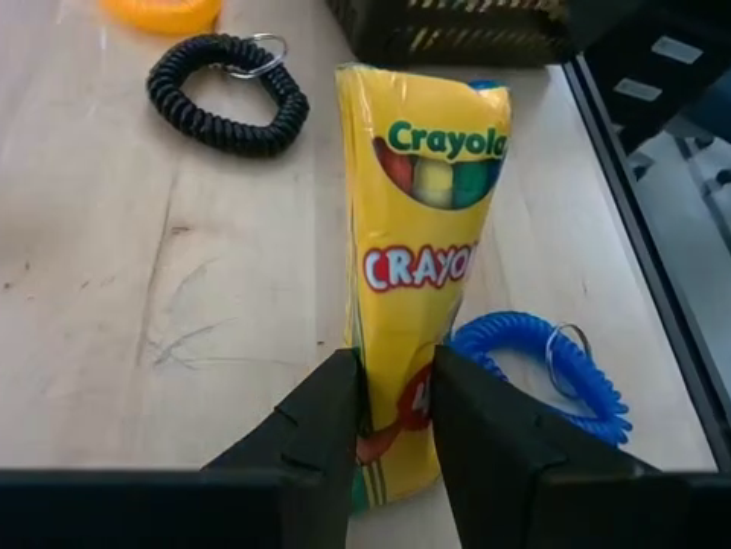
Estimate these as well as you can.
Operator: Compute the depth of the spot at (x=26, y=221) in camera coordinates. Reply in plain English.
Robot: The spot at (x=26, y=221) sits 121 millimetres from the camera.
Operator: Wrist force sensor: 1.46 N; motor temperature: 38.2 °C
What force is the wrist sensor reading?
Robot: The wrist force sensor reads 1.46 N.
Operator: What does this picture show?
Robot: It shows a gripper holding a small packet of crayons over a light wooden table with some coiled key bands on it.
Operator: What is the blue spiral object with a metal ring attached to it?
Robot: It is a coiled wrist band with a key ring.
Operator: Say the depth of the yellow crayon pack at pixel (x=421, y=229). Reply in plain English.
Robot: The distance between the camera and the yellow crayon pack at pixel (x=421, y=229) comes out to 86 millimetres.
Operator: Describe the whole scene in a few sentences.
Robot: A dark gripper holds a yellow Crayola crayon pack above a pale wooden surface. Black and blue coiled bands with metal rings lie nearby, and part of something orange shows at the top left. A dark slotted basket sits at the back.
